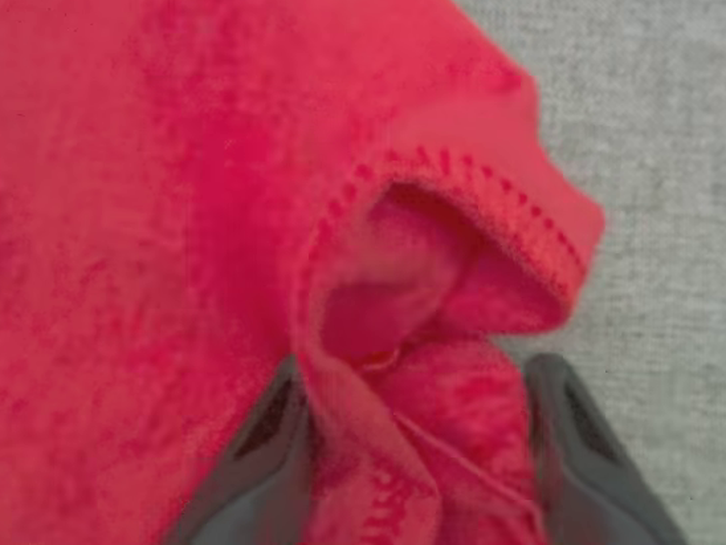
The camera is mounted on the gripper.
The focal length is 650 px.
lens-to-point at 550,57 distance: 11 centimetres.
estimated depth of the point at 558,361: 9 centimetres.
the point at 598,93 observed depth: 11 centimetres.
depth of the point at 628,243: 10 centimetres.
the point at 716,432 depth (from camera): 9 centimetres.
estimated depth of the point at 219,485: 8 centimetres.
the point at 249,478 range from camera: 8 centimetres.
